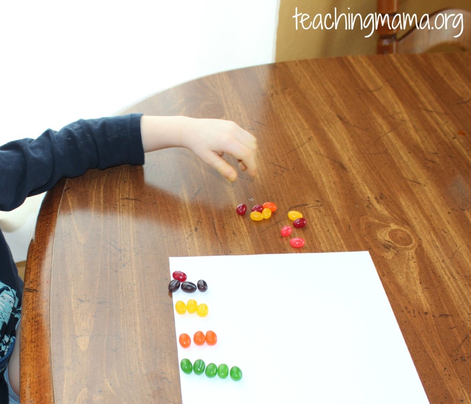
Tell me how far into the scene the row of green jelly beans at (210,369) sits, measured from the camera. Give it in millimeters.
731 millimeters from the camera.
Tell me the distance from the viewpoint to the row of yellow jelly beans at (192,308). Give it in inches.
The camera is 30.5 inches from the row of yellow jelly beans at (192,308).
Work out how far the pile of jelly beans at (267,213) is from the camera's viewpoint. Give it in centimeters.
Looks like 87.2 centimeters.
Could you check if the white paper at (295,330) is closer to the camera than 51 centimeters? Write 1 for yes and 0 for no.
0
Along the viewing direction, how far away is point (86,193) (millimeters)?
Point (86,193) sits about 891 millimeters away.
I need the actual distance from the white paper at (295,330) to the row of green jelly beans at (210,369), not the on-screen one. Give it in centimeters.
Looks like 9.7 centimeters.
